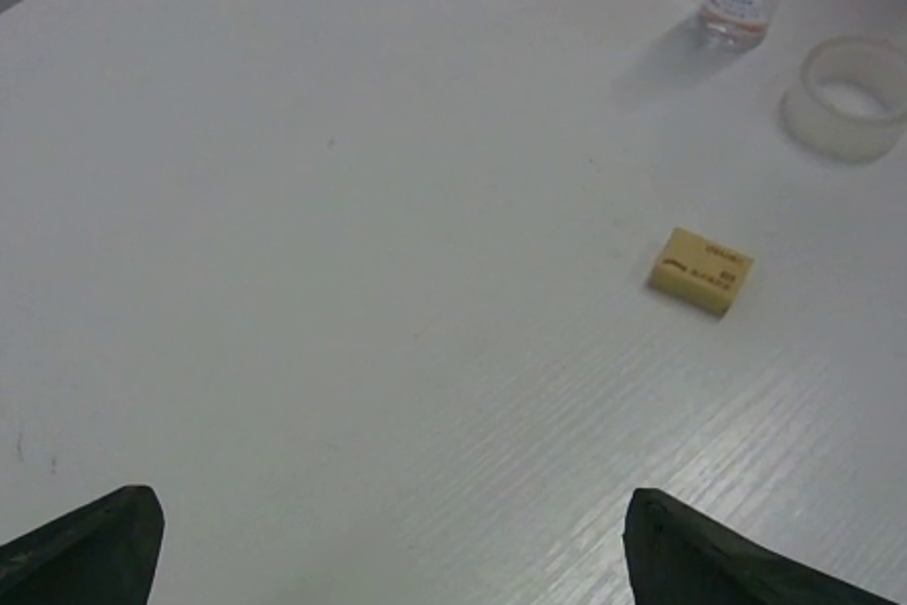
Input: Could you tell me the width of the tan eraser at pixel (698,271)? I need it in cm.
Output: ~3.2 centimeters
